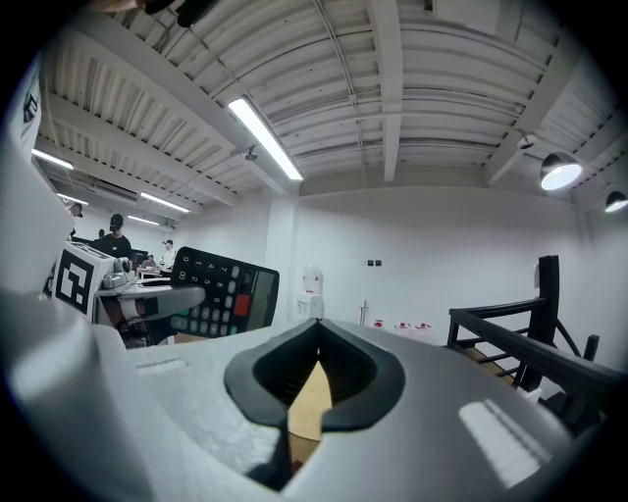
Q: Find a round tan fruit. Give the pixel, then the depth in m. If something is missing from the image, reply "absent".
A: absent
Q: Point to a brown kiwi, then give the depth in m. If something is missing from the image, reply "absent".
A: absent
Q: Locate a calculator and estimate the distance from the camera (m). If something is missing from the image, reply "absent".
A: (225,293), 0.19 meters
